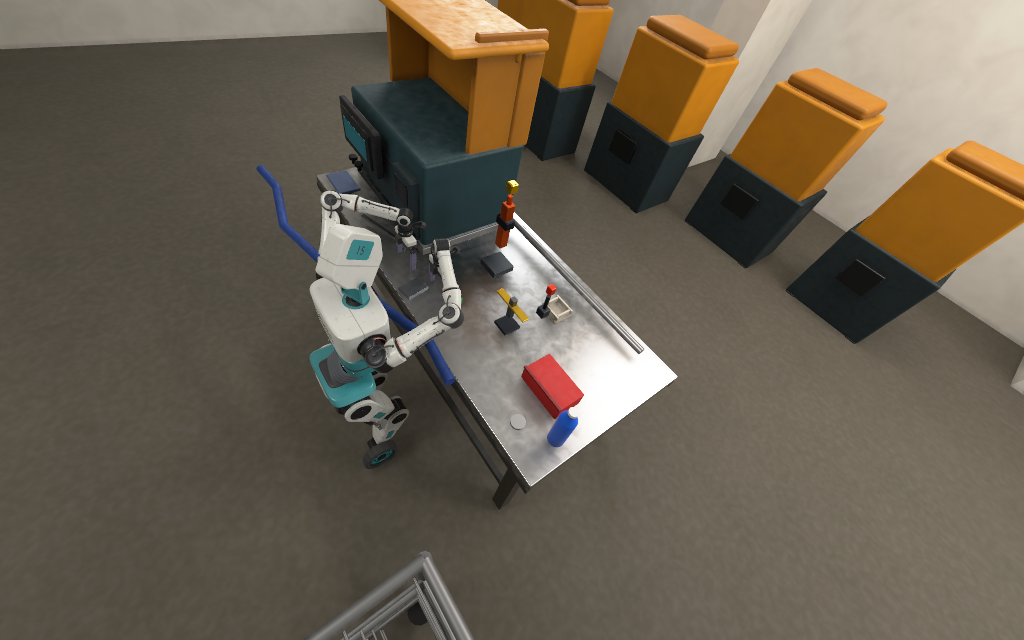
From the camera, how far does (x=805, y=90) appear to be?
127.73 inches

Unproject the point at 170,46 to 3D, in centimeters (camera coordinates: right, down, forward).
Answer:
(-418.4, -335.1, 489.0)

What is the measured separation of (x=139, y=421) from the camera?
2291mm

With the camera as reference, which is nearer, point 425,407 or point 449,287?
point 449,287

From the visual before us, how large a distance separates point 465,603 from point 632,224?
3.676 m

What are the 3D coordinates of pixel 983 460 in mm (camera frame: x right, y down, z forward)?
(3737, 1113, 3163)

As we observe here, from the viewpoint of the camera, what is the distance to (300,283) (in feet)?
10.077

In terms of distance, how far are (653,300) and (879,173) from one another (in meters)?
3.345

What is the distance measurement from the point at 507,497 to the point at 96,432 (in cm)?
231.2

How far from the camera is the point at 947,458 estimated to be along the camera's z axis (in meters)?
3.114

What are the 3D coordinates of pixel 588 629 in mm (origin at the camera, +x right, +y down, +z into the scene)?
(395, 1597, 2059)

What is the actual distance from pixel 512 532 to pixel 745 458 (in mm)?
1745

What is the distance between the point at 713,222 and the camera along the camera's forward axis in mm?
4230

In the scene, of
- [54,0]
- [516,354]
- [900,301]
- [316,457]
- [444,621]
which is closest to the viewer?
[444,621]

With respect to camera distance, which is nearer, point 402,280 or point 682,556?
point 402,280

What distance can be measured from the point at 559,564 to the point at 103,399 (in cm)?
279.7

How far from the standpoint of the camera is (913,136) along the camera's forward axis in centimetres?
418.9

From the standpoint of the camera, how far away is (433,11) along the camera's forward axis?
1.763 metres

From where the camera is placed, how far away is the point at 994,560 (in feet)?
8.755

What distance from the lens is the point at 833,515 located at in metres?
2.667

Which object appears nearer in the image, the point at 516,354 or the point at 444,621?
the point at 444,621

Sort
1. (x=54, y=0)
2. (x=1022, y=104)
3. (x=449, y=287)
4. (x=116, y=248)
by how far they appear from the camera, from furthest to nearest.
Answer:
(x=54, y=0)
(x=1022, y=104)
(x=116, y=248)
(x=449, y=287)

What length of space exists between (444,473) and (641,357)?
134.4 cm
